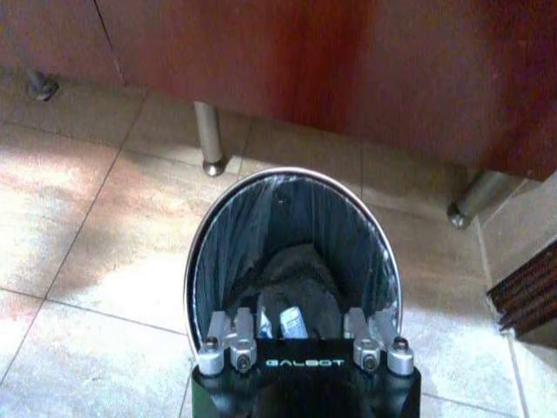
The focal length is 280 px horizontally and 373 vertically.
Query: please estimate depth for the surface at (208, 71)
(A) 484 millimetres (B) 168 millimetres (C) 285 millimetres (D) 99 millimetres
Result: (A)
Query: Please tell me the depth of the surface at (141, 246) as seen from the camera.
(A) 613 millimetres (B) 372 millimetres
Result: (A)
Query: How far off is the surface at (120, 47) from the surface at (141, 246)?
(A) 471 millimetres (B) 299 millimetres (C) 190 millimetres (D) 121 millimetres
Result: (B)
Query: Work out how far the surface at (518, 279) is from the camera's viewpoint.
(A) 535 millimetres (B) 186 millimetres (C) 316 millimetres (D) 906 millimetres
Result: (A)
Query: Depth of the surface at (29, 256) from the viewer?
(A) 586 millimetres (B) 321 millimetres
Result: (A)
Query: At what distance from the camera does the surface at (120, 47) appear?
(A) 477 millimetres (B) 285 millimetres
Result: (A)
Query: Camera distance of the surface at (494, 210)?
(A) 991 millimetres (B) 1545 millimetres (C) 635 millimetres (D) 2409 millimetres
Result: (C)
